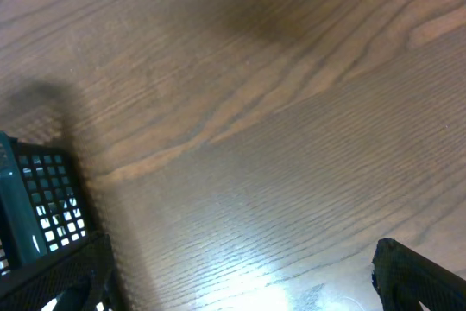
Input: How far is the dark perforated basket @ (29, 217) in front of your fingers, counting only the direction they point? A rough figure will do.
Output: 0.12 m.
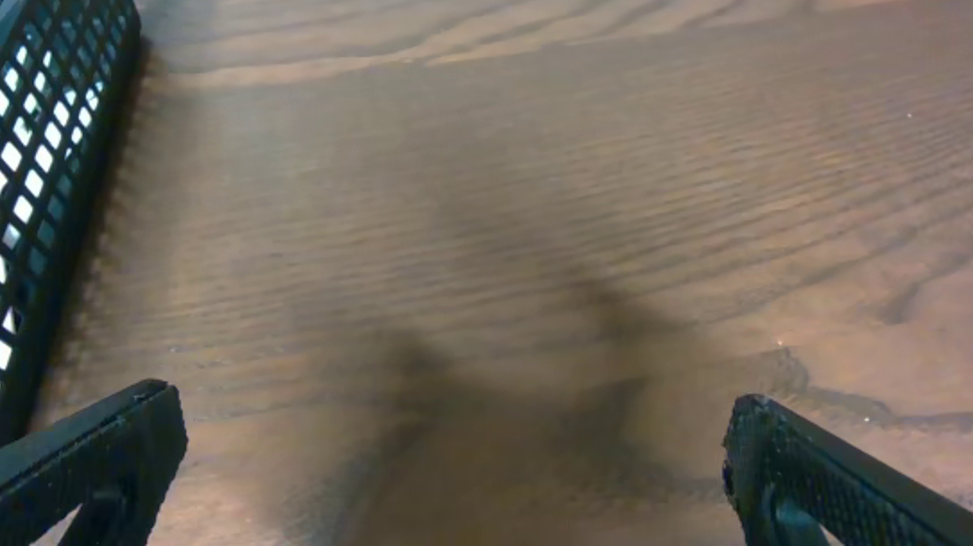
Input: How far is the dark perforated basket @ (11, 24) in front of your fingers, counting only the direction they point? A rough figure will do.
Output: 0.14 m.
